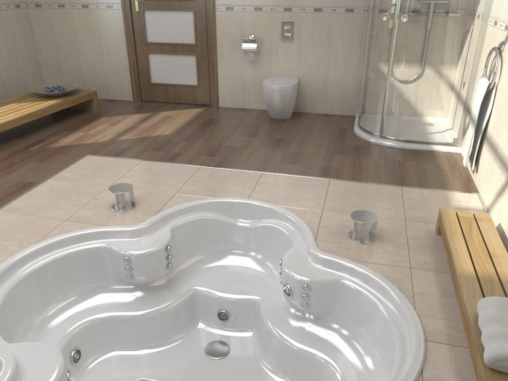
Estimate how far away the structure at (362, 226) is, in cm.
247.2
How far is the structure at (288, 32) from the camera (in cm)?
446.9
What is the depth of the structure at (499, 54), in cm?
291.0
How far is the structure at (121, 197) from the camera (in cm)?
280.6
